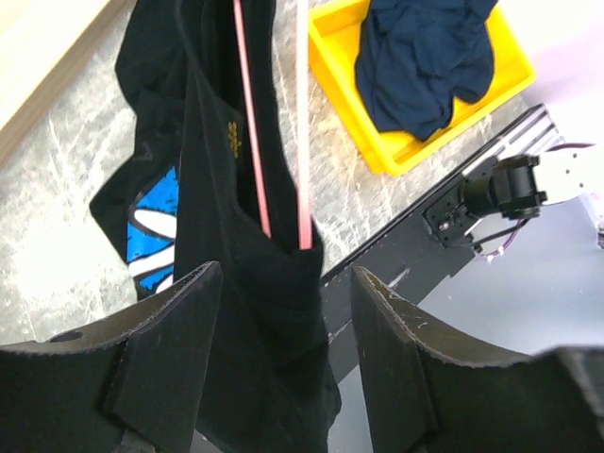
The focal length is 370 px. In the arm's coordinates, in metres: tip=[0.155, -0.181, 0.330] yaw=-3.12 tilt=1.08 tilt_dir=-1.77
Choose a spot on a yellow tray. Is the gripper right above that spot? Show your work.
Yellow tray: at (332, 75)
Going straight down, the gripper lands at: (195, 281)
Offset right in the picture ~ 0.156 m
Offset up in the picture ~ 0.274 m
Picture right, in the arm's axes = (cos(yaw), sin(yaw)) = (cos(-3.12), sin(-3.12)) = (-1.000, -0.022)
Picture up, in the arm's axes = (-sin(yaw), cos(yaw)) = (0.022, -1.000)
Move = offset right * picture right + offset up * picture up = 0.156 * (-1.000, -0.022) + 0.274 * (0.022, -1.000) = (-0.150, -0.277) m
New position = tip + move = (0.155, -0.181) + (-0.150, -0.277) = (0.005, -0.458) m
Distance to move = sqrt((-0.150)**2 + (-0.277)**2) = 0.315 m
Lined up (within 0.02 m)? 0.315 >= 0.02, so no
